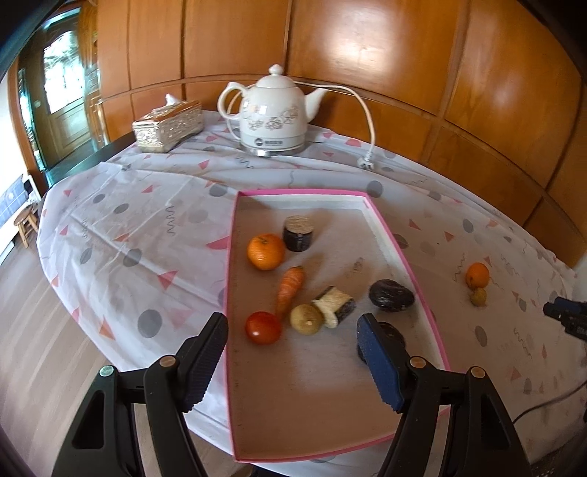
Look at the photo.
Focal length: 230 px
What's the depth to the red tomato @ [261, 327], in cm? approximately 17.7 cm
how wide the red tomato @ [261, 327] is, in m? approximately 0.030 m
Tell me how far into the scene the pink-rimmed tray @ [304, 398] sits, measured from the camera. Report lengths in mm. approximately 160 mm
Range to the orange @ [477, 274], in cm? approximately 24.5 cm
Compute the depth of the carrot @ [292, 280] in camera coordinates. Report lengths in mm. approximately 215 mm
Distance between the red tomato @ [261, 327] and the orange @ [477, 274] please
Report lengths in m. approximately 0.305 m
